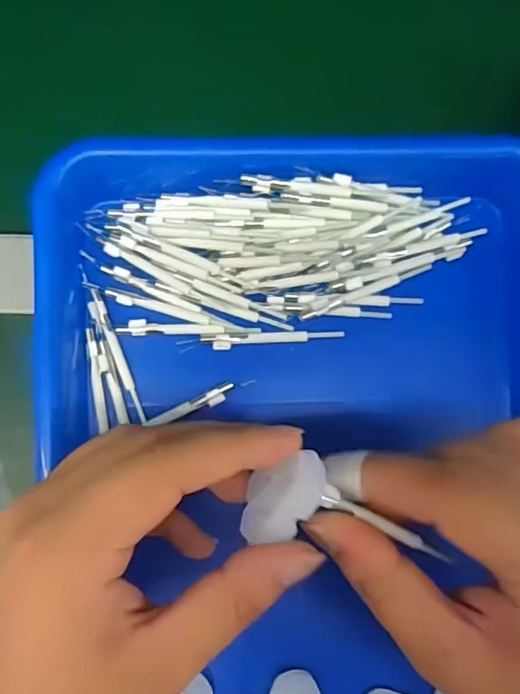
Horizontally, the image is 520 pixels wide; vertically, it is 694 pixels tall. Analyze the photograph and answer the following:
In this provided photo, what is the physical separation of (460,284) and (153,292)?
0.156m

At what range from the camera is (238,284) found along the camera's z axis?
0.266 m

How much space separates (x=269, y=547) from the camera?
172 mm

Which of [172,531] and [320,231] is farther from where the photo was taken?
[320,231]

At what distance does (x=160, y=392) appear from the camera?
26.2 cm

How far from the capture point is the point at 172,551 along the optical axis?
0.214 meters

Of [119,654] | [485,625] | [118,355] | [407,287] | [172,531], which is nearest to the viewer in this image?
[119,654]

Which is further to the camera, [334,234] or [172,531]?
[334,234]

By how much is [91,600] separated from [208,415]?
126 millimetres

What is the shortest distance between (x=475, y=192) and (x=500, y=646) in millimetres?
215

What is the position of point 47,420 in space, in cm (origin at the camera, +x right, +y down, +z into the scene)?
(-9.5, 3.3, 22.9)

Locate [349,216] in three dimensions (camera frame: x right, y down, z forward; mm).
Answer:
(40, -61, 273)

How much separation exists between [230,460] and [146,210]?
14.8 cm

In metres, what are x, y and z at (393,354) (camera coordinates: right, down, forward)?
(0.065, 0.005, 0.284)

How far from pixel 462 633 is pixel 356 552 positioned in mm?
40

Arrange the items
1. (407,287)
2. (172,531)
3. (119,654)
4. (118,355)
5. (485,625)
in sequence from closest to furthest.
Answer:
1. (119,654)
2. (485,625)
3. (172,531)
4. (118,355)
5. (407,287)

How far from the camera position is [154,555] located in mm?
211

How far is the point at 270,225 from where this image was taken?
26.8cm

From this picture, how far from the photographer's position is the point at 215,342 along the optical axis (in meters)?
0.266

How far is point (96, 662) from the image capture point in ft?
0.483

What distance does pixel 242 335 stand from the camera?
26.7 cm

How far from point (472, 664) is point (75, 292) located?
0.221 metres

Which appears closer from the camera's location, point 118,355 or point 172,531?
point 172,531
